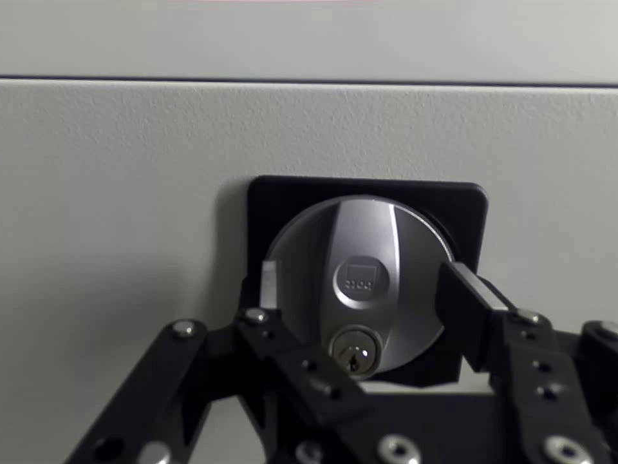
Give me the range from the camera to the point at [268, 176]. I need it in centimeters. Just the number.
18.1
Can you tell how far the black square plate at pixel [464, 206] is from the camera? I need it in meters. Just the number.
0.177
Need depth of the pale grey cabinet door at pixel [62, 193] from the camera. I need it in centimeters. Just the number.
19.0
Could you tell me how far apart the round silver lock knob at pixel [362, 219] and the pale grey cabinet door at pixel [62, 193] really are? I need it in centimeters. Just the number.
13.3
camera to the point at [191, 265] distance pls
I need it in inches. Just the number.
7.6
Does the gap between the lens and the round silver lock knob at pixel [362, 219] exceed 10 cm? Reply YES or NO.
YES.
